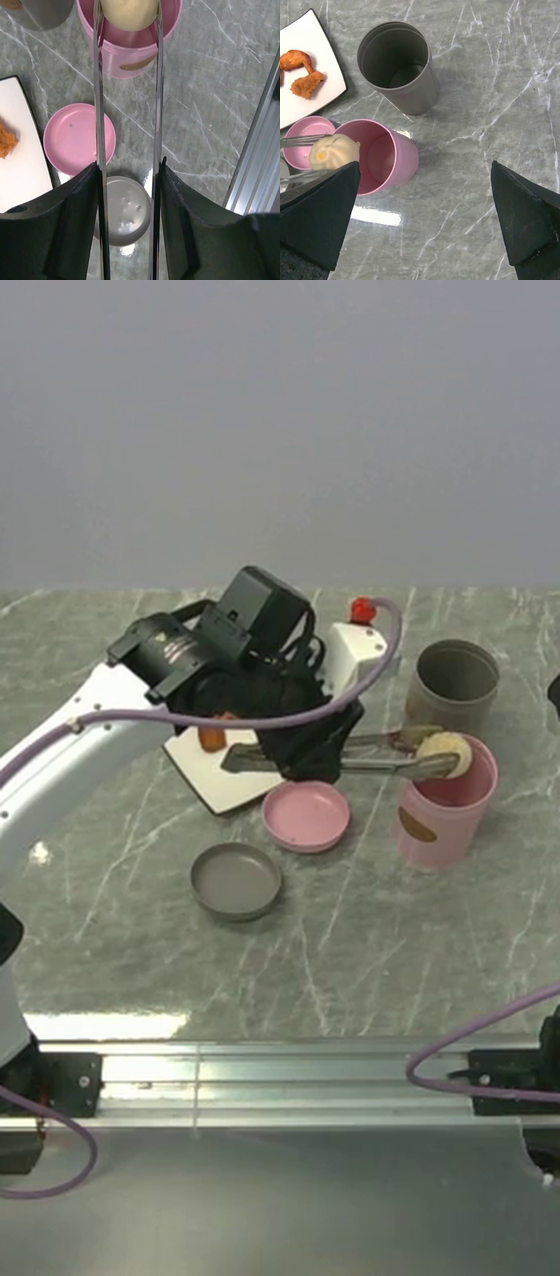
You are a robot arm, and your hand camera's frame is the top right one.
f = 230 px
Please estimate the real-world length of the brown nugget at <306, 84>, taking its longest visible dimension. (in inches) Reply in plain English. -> My estimate is 2.5 inches.
